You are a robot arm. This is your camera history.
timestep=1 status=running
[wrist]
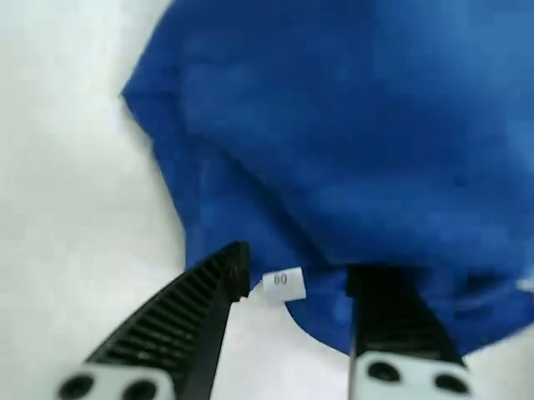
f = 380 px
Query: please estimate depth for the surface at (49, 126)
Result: Approximately 7.2 inches
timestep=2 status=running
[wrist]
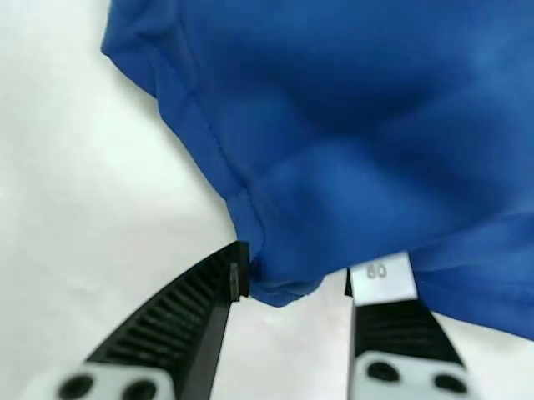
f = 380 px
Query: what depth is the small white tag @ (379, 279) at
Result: Approximately 3.9 inches
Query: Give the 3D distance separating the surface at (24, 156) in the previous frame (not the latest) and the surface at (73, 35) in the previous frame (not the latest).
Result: Approximately 2.5 inches
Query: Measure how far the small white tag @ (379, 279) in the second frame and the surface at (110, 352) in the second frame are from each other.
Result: Approximately 2.6 inches
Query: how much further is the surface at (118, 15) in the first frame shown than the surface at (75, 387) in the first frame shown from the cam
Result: Approximately 3.9 inches
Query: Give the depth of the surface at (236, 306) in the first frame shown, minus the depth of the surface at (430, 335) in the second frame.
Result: 4.1 inches
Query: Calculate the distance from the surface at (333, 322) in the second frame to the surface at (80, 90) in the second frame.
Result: Approximately 5.4 inches
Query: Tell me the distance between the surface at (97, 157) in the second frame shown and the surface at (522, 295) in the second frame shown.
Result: Approximately 6.7 inches
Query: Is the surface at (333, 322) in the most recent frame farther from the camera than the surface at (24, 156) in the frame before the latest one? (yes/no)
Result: No
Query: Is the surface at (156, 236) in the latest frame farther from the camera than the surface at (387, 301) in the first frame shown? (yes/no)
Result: Yes
